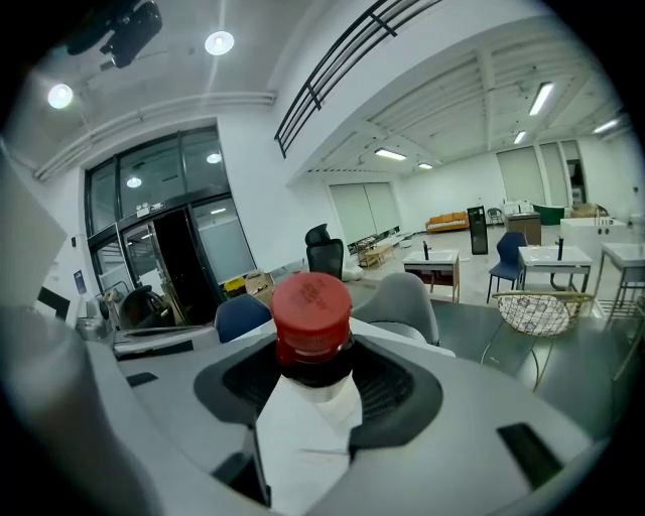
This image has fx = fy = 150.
1. Depth-wise, which is further back, point x=364, y=328 or point x=254, y=190? Answer in a sentence.
My answer is point x=254, y=190.
2. Depth-wise, which is further back, point x=448, y=314 or point x=295, y=221? Answer in a sentence.
My answer is point x=295, y=221.
3. Estimate how far point x=266, y=138 lies from point x=364, y=328 in the physical scene. Tell me briefly.
Roughly 4.05 meters.
4. How far is point x=213, y=149 from me, looking through this camera? Tell me briefly.
About 2.51 meters.
5. Please report the distance between the lens and point x=261, y=264. Tell me briefly.
Around 2.94 meters.
6. How much is the distance from point x=295, y=221 to point x=261, y=264? Answer in a sentence.
It comes to 1.19 meters.
